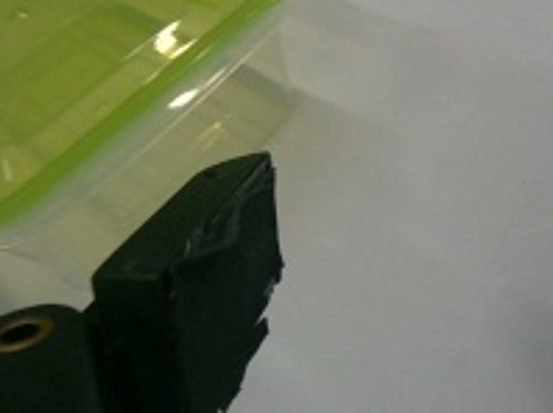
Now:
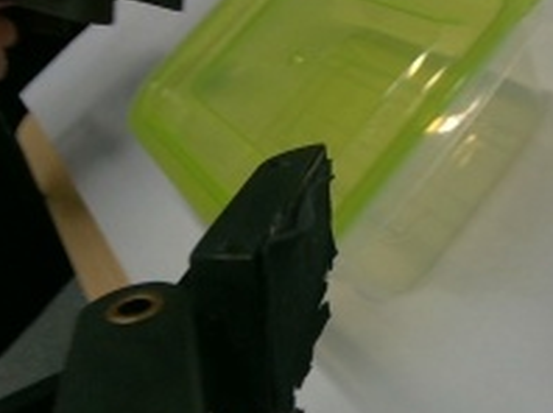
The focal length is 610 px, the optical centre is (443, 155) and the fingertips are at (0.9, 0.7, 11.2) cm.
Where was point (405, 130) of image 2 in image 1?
[131, 101]
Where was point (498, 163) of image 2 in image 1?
[238, 152]
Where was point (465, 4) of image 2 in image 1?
out of view
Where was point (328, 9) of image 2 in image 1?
out of view
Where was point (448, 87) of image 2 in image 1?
[184, 66]
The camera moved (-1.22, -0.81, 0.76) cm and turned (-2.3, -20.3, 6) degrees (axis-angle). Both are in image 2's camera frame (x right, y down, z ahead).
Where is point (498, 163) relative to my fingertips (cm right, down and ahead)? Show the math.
Same point in image 1: (238, 152)
Lens distortion: small
Corrected for the turn = (238, 152) rotated by (2.3, 20.3, -6) degrees = (460, 137)
Shift in x = 460 − 498 = -38 px
Pixels from centre = 460 − 443 = 17 px
Depth = (focal length × move right − pixels from centre × move ahead) / shift = (610 × (-1.22) − 17 × 0.76) / (-38) = (-744.2 − 12.92) / (-38) = -757.12 / (-38) = 19.9 cm
Right of the camera = (x − centre x) × depth / focal length = (498 − 443) × 19.9 / 610 = 1.8 cm
Down from the camera = (y − centre y) × depth / focal length = (163 − 155) × 19.9 / 610 = 0.3 cm
From the fingertips = (right, down, depth) − fingertips = (1.8, 0.3, 19.9) − (0.9, 0.7, 11.2) = (0.9, -0.4, 8.7) cm
Would closing now pinch that exact spot? no
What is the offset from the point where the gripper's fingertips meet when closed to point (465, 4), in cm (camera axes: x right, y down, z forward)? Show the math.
Same point in image 1: out of view, so can't triangulate
Depth by eye ≈ 18.3 cm
Right of the camera = (x − centre x) × depth / focal length = (465 − 443) × 18.3 / 610 = 0.7 cm
Down from the camera = (y − centre y) × depth / focal length = (4 − 155) × 18.3 / 610 = -4.5 cm
From the fingertips = (right, down, depth) − fingertips = (0.7, -4.5, 18.3) − (0.9, 0.7, 11.2) = (-0.2, -5.2, 7.1) cm
Would closing now pinch that exact spot? no
